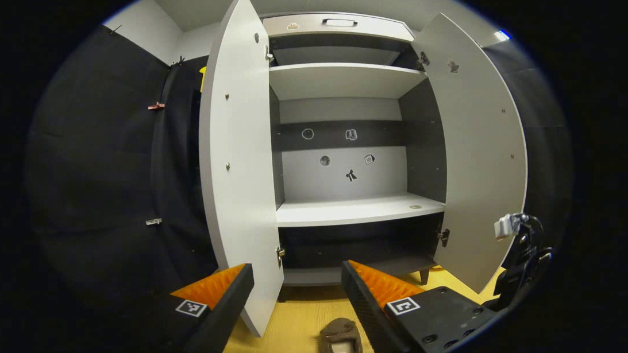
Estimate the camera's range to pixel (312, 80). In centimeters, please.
~49.9 centimeters.
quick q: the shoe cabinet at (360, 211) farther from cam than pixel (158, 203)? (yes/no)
No.
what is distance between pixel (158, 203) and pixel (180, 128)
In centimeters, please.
~48.7 centimeters.
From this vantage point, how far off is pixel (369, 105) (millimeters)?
~672 millimeters.
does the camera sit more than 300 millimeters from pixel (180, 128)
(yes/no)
Yes.
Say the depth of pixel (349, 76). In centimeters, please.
~47.4 centimeters.
